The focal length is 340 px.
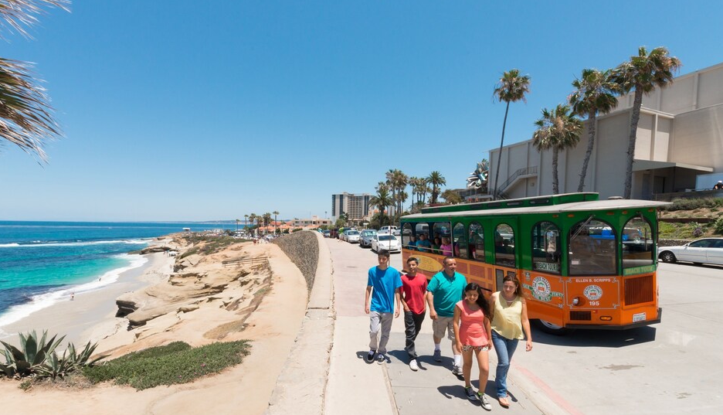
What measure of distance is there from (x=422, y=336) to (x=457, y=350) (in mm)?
2230

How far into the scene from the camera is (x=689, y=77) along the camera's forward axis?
115 ft

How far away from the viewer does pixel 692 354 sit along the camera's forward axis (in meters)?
5.84

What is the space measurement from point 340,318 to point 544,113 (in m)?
33.9

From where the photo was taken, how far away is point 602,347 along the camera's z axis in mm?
6291

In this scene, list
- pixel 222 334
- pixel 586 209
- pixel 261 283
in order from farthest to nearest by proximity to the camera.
pixel 261 283, pixel 222 334, pixel 586 209

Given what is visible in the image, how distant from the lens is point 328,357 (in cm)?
488

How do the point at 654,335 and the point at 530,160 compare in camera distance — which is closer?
the point at 654,335

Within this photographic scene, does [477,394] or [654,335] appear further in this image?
[654,335]

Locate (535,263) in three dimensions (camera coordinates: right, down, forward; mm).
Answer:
(3500, 1121, 6732)

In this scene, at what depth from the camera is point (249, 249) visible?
44942 mm

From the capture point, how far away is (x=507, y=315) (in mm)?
3972

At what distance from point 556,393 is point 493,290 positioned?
322cm

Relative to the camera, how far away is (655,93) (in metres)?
37.4

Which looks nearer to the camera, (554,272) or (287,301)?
(554,272)

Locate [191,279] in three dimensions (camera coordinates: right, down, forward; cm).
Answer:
(-1449, 612, 2870)

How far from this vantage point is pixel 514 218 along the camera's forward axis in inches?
282

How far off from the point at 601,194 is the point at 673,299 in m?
26.7

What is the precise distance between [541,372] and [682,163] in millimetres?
35151

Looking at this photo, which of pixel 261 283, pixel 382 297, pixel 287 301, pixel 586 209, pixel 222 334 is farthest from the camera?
pixel 261 283

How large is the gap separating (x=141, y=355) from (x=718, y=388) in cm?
1101

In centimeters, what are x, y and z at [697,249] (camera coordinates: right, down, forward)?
(1547, 193, 1535)

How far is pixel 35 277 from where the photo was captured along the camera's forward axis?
3856 cm
